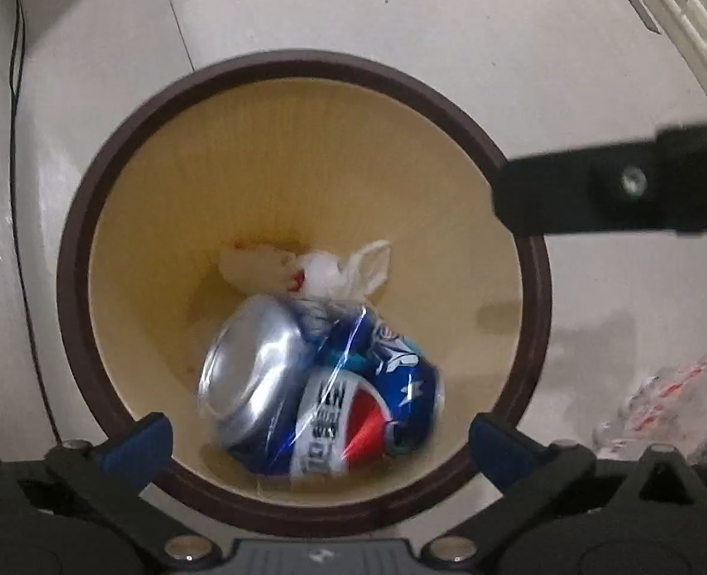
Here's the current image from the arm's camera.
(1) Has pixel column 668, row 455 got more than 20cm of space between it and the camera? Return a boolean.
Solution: false
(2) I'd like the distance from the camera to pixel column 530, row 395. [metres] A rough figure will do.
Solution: approximately 0.21m
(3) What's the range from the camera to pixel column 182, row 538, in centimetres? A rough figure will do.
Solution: approximately 6cm
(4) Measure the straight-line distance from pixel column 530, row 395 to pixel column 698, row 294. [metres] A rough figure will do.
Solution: approximately 0.67m
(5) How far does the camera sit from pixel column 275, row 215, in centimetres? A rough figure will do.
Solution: approximately 38cm
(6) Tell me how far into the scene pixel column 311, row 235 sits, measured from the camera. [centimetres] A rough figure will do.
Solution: approximately 42cm
